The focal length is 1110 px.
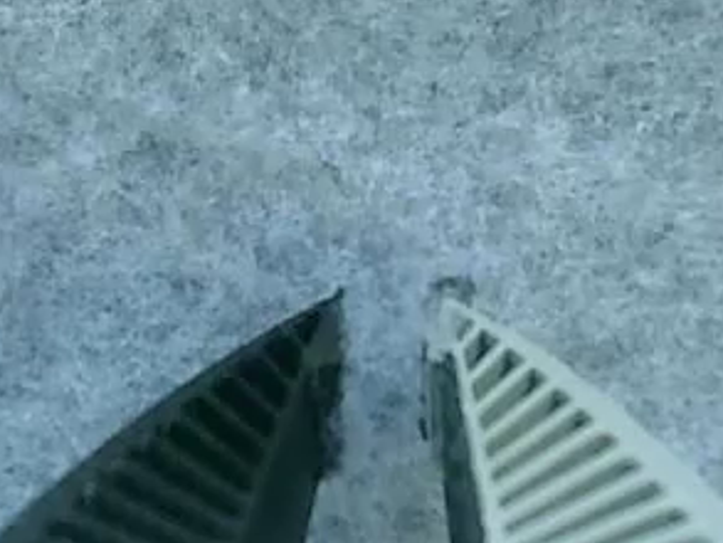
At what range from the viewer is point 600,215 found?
131 millimetres

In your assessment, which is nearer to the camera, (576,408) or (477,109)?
(576,408)

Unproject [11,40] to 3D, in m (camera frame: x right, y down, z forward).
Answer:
(-0.044, -0.029, 0.139)

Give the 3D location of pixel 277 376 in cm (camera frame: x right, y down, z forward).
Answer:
(-0.9, 1.1, 11.6)

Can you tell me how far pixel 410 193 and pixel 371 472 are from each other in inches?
1.33

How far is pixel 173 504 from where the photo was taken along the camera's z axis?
0.100 m

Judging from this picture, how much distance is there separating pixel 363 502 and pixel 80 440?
36 mm

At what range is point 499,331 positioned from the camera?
0.121 m

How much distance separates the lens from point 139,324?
13.9 centimetres

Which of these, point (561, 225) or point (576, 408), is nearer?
point (576, 408)

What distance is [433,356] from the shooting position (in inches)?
4.99

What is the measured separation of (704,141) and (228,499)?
0.225 ft

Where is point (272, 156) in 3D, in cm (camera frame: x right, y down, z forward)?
(-1.1, -1.4, 13.6)

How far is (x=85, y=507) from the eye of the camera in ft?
0.318

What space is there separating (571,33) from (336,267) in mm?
40

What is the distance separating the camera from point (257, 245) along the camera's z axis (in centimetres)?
13.7

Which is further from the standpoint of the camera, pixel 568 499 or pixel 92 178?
pixel 92 178

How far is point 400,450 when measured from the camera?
136 millimetres

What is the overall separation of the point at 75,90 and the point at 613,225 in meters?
0.068

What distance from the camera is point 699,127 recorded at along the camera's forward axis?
0.129 m

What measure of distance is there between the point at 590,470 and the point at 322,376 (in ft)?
0.105
